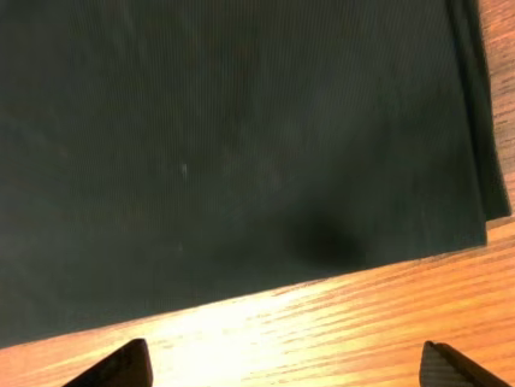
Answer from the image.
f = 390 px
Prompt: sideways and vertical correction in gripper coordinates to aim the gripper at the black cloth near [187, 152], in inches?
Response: Move the gripper 1.4 inches left and 1.4 inches up.

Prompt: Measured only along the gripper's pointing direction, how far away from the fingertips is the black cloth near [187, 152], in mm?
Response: 55 millimeters along the approach axis.

